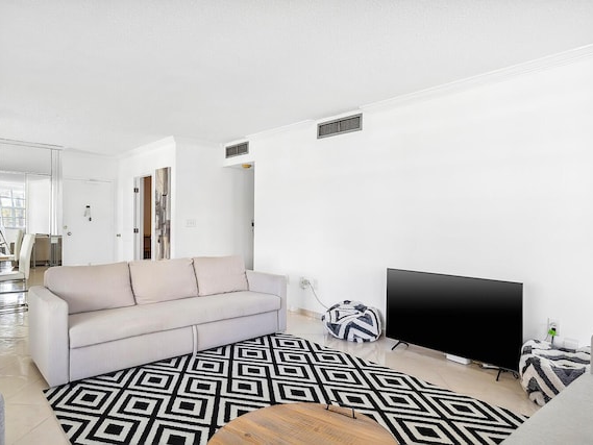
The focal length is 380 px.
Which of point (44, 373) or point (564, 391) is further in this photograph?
point (44, 373)

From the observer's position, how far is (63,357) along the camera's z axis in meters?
2.71

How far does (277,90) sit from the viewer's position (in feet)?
12.3

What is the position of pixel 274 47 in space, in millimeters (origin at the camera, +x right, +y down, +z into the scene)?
(-160, -1275, 2798)

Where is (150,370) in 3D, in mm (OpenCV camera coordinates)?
(-1168, 1184, 3058)

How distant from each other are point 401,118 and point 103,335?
11.0ft

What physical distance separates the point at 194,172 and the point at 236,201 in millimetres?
894

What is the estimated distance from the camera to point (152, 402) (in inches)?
99.2

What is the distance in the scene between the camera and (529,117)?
10.3ft

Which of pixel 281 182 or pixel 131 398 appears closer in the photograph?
pixel 131 398

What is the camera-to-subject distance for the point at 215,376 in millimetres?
2948

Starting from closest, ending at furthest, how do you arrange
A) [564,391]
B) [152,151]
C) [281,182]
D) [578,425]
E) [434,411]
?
1. [578,425]
2. [564,391]
3. [434,411]
4. [281,182]
5. [152,151]

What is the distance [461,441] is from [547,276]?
1.58 m

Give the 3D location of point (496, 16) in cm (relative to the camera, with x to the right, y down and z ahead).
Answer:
(122, -126, 238)

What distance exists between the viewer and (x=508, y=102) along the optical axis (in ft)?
10.7

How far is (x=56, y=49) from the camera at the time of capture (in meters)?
2.84

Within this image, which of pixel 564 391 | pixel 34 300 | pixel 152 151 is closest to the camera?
pixel 564 391

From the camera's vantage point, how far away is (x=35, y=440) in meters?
2.08

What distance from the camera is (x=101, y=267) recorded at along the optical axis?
11.3 ft

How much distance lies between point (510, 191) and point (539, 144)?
0.41 m

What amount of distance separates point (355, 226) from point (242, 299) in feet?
5.04

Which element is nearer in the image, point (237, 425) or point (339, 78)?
point (237, 425)

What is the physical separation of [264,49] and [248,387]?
247 centimetres
